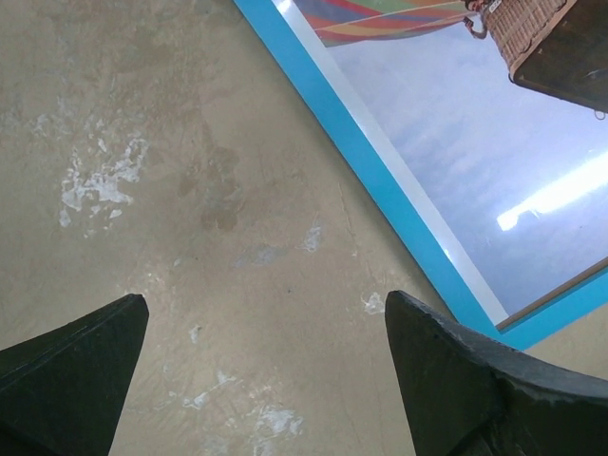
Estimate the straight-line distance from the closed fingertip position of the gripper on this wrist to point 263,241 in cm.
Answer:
14.4

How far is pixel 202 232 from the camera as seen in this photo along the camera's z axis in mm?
281

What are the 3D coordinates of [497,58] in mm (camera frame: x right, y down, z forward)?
(130, -115, 280)

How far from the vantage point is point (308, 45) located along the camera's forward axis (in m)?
0.282

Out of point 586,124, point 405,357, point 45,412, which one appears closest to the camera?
point 45,412

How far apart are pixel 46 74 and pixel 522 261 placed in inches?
14.00

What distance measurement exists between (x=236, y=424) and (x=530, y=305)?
9.20 inches

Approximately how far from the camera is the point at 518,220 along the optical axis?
29.8 centimetres

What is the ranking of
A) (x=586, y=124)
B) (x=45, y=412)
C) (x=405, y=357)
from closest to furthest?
(x=45, y=412) < (x=405, y=357) < (x=586, y=124)

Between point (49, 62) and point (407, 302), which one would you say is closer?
point (407, 302)

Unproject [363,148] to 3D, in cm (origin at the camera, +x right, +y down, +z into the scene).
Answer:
(4.2, -5.6, 29.2)

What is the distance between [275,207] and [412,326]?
18.3cm

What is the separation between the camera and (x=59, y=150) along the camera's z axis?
26.2cm

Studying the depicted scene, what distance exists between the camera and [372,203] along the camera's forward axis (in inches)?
11.99

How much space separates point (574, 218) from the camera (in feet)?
0.971

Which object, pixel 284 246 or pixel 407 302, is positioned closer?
pixel 407 302

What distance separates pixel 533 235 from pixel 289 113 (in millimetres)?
196

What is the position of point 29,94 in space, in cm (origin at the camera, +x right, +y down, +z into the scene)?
(-17.9, -8.7, 25.7)

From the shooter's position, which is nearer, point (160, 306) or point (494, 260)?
point (160, 306)

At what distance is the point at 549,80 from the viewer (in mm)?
282

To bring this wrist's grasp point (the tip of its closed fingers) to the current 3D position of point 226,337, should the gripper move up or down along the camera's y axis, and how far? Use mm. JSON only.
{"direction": "down", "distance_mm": 51}

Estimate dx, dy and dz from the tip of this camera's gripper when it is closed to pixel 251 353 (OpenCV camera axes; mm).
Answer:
(-24, 64, 143)

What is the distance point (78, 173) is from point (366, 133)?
0.198 m

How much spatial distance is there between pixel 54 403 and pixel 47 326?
0.214 metres

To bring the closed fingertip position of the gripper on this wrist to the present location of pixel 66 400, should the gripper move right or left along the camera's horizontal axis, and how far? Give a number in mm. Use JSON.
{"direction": "left", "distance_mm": 41}

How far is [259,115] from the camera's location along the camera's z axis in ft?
0.940

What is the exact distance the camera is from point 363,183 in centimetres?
29.6
